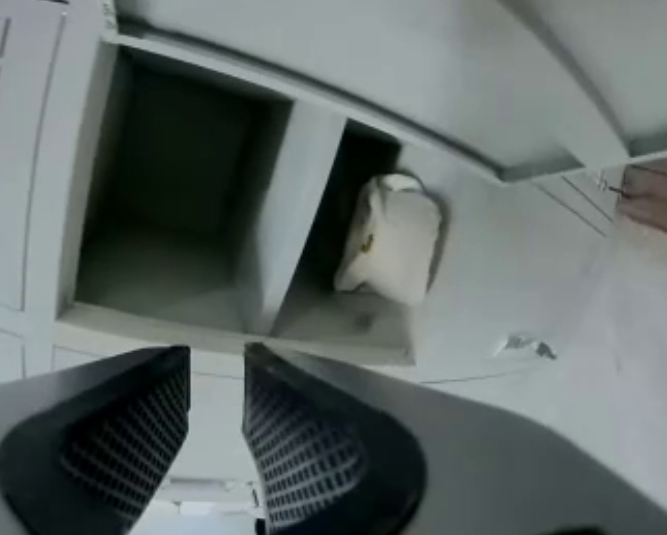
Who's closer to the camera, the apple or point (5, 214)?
This photo doesn't show any apple.
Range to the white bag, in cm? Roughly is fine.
44 cm
